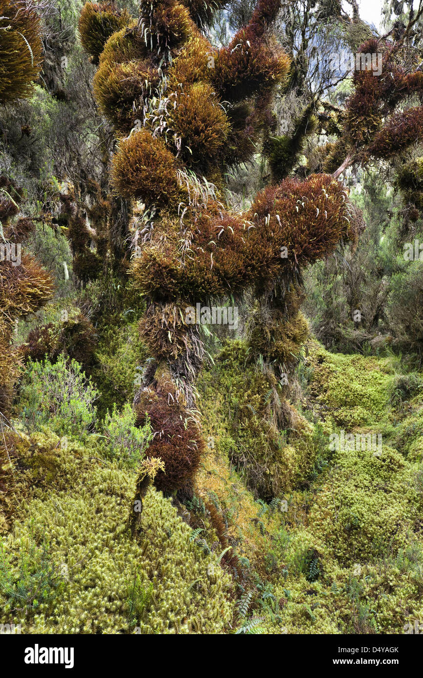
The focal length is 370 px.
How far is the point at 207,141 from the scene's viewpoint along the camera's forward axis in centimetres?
495

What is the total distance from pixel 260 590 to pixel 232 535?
647 mm

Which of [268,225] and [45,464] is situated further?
[268,225]

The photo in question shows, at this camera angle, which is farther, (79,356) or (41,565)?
(79,356)

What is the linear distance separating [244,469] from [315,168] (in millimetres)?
6349

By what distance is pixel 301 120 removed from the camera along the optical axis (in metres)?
7.20

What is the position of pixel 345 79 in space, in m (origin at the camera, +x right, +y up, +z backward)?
(2.78, 5.40, -7.77)

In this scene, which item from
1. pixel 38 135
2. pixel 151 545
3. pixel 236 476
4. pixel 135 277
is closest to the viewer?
pixel 151 545

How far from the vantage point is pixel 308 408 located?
7262mm

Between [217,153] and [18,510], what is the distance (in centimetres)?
519

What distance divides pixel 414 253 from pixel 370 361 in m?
2.73

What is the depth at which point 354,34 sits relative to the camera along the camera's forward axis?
23.9 ft

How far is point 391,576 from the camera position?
13.5 ft

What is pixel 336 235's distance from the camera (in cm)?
504

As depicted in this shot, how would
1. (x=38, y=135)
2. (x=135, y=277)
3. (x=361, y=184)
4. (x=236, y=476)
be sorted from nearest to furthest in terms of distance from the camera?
1. (x=135, y=277)
2. (x=236, y=476)
3. (x=38, y=135)
4. (x=361, y=184)

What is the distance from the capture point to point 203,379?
6.42 m

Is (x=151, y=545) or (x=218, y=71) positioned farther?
(x=218, y=71)

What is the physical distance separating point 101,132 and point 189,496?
7.07m

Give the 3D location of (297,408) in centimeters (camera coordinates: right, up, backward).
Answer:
(152, -124, -662)

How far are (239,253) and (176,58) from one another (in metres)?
2.84

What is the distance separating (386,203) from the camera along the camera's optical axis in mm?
10578

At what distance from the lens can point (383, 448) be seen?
19.8ft

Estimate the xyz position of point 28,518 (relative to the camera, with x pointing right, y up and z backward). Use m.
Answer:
(-1.59, -1.56, -3.24)
